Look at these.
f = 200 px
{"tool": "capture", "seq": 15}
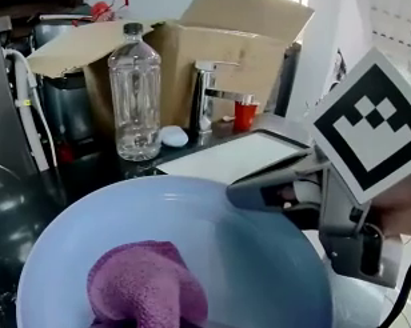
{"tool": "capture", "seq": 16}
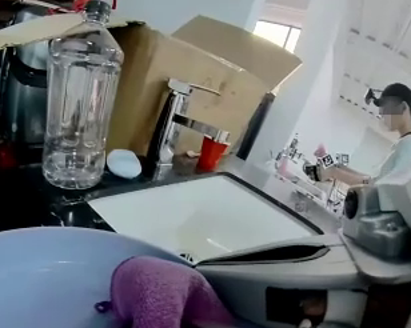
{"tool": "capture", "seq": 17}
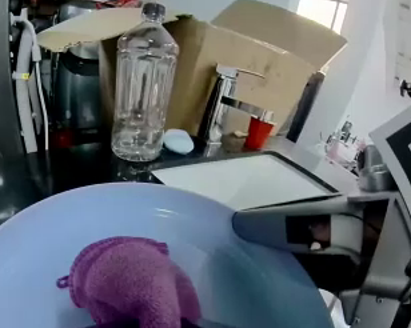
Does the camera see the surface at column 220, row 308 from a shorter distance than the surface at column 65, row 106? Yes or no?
yes
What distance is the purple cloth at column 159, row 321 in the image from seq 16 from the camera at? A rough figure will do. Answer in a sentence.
I'd estimate 64 mm.
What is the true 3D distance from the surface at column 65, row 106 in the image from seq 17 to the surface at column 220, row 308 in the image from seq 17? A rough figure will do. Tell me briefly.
1366 mm or so.
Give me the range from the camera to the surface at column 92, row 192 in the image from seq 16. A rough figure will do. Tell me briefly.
Approximately 237 mm.
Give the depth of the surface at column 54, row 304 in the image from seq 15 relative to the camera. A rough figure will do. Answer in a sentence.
The depth is 100 mm.
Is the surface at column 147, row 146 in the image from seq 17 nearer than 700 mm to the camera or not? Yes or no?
yes
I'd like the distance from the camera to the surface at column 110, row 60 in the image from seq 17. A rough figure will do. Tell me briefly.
About 622 mm from the camera.
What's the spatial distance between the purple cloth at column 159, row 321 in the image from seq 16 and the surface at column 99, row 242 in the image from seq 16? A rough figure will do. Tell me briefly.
About 85 mm, straight-line.
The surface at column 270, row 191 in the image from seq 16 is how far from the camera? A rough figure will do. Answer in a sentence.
The camera is 605 mm from the surface at column 270, row 191 in the image from seq 16.
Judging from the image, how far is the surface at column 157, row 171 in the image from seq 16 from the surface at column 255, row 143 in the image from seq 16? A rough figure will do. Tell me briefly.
Around 1534 mm.
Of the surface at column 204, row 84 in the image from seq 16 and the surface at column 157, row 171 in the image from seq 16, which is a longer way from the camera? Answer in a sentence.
The surface at column 204, row 84 in the image from seq 16 lies farther out.
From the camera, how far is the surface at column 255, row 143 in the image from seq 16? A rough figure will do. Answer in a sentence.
The surface at column 255, row 143 in the image from seq 16 sits about 1819 mm away.
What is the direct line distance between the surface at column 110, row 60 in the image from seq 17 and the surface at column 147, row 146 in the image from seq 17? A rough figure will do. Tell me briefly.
Around 493 mm, point to point.
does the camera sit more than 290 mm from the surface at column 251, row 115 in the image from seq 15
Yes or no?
yes
